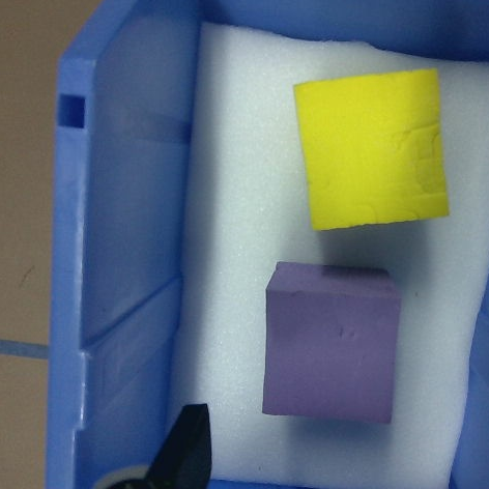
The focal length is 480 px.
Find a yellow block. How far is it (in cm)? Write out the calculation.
Position in the image: (372, 148)
Endpoints: (365, 75), (381, 223)
Apparent size = √((381 - 365)² + (223 - 75)²) = 149 px
Actual size ≈ 6.1 cm
Distance = focal length × actual size / apparent size = 480 × 6.1 / 149 = 19.7 cm
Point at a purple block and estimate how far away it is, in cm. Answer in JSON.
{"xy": [333, 341], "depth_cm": 21.2}
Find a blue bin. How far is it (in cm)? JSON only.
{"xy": [126, 251], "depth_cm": 20.0}
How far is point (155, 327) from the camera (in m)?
0.239
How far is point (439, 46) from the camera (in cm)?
24.9
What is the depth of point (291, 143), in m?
0.260
